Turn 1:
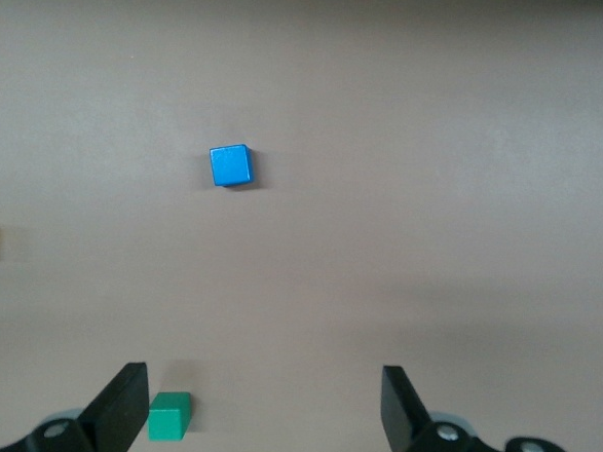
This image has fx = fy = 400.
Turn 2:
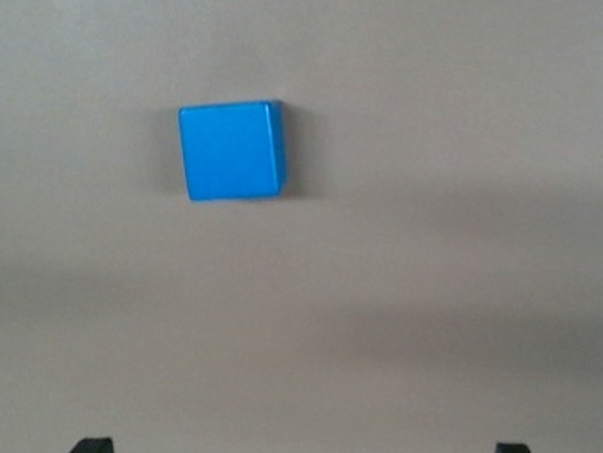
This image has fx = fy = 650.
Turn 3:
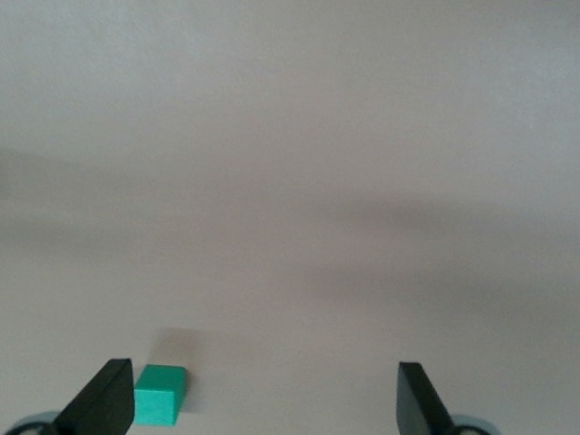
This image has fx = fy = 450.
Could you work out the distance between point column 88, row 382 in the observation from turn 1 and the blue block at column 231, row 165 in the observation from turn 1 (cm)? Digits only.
40.7
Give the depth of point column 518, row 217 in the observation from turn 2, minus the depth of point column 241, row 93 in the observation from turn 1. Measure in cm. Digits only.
-18.2
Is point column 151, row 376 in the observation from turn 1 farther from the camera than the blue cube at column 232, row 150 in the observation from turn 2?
yep
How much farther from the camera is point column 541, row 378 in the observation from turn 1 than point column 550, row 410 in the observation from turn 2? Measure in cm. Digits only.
20.1
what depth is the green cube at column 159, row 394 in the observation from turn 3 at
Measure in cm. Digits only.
52.0
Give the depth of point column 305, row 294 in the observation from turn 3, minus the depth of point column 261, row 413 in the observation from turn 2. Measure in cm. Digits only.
11.3
